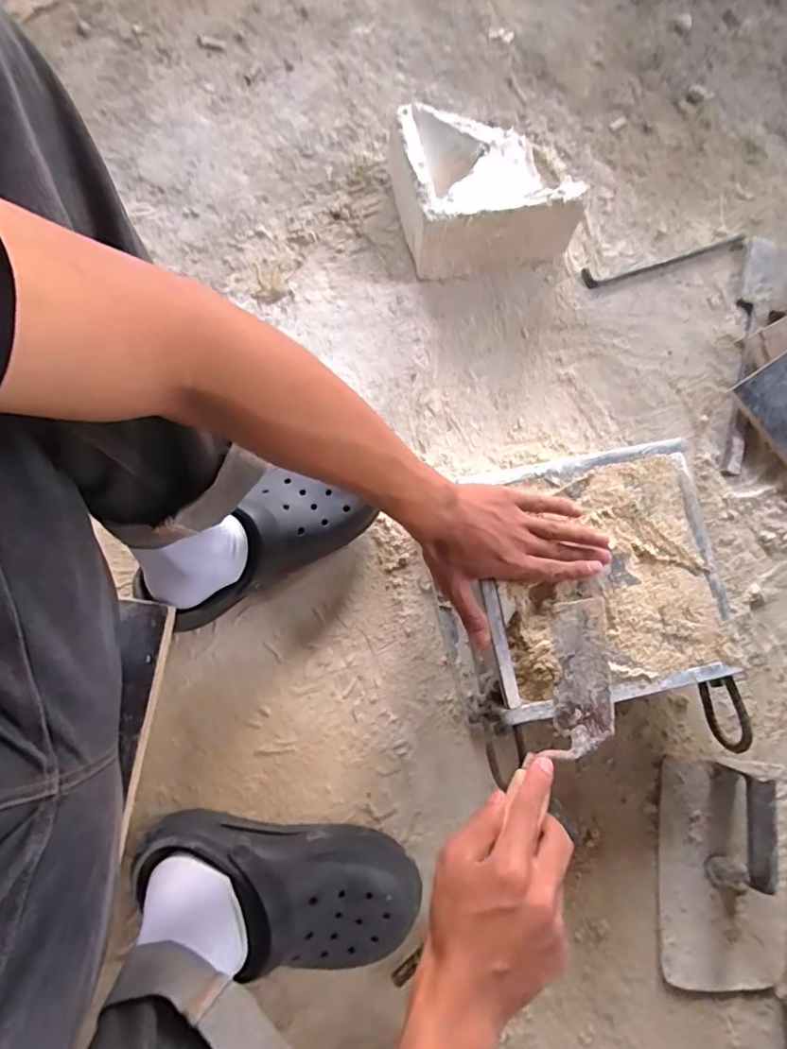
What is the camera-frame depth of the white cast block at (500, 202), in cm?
66.1
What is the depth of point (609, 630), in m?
0.480
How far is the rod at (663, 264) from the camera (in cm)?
70.2
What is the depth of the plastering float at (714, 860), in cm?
54.7
